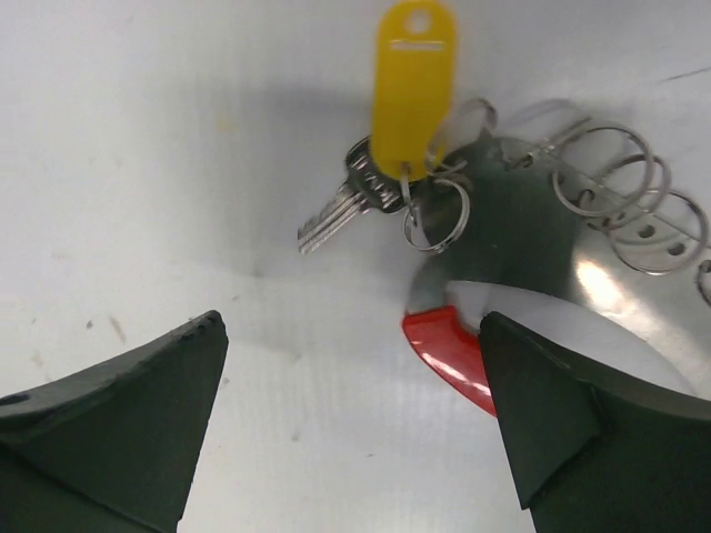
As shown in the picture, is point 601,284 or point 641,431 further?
point 601,284

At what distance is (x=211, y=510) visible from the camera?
0.833 ft

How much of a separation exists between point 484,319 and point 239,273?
0.09 meters

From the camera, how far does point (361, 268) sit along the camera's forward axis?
15.4cm

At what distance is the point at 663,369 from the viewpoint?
0.14 m

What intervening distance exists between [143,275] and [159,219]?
0.100 feet

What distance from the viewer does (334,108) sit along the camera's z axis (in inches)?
5.19

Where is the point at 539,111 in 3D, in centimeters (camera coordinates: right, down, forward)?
(5.0, -4.3, 11.8)

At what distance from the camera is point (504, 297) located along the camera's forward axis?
0.14 metres

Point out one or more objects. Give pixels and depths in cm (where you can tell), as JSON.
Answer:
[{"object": "yellow plastic tag", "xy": [411, 83], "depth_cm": 12.1}, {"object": "small wire keyring", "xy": [436, 218]}]

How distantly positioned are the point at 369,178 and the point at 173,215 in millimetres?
80

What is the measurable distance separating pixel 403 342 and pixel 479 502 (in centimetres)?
9.0

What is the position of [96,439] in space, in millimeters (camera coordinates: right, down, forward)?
(-46, 30, 75)

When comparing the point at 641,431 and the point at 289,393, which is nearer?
the point at 641,431

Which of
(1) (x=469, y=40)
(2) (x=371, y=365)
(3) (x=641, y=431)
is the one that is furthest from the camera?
(2) (x=371, y=365)

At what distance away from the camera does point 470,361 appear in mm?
153

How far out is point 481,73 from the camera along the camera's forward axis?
0.12 meters

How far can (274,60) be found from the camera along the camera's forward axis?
13.0 cm
